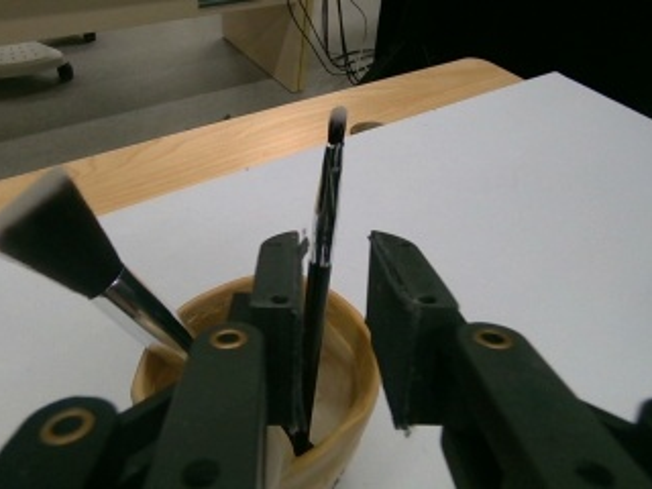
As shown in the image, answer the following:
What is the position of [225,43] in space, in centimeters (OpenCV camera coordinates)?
(-44.3, -87.6, 189.4)

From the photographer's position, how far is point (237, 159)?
14.35 inches

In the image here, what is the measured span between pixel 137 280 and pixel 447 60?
141.3 cm

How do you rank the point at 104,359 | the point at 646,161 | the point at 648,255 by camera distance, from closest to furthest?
the point at 104,359
the point at 648,255
the point at 646,161

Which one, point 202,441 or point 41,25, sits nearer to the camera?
point 202,441

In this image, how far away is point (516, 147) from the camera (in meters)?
0.397

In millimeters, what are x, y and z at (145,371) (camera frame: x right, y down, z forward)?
(-47, 33, 112)

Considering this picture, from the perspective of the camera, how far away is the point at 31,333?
21.1cm

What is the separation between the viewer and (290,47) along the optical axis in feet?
5.178

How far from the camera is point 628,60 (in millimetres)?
947

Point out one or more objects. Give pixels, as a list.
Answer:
- thin black brush [320,235]

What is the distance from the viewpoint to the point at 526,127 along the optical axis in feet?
1.392

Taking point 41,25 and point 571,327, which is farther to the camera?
point 41,25

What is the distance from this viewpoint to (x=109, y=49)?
1725 mm

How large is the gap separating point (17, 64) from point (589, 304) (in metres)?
1.714

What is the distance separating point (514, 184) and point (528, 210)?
31 mm

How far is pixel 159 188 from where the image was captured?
1.076 feet

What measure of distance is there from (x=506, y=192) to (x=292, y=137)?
184 mm
